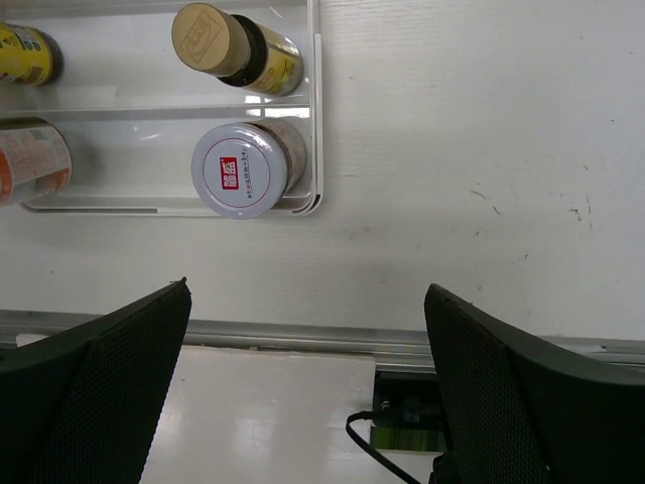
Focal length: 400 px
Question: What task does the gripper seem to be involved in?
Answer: It seems to be picking up or placing small containers in a tray, though it isn't holding anything visible yet.

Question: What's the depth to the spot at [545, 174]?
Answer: 0.334 m

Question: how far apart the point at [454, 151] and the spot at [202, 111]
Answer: 0.218 m

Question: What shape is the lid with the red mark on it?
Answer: The lid is round.

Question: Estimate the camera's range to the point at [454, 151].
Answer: 0.335 m

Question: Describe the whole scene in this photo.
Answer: Looking down at a pale, scuffed surface, a white tray at the upper left holds several small jars and bottles. Two dark gripper fingers reach in from the bottom corners. Between them, past a metal edge strip, are a white panel and a black cable near a green and black item.

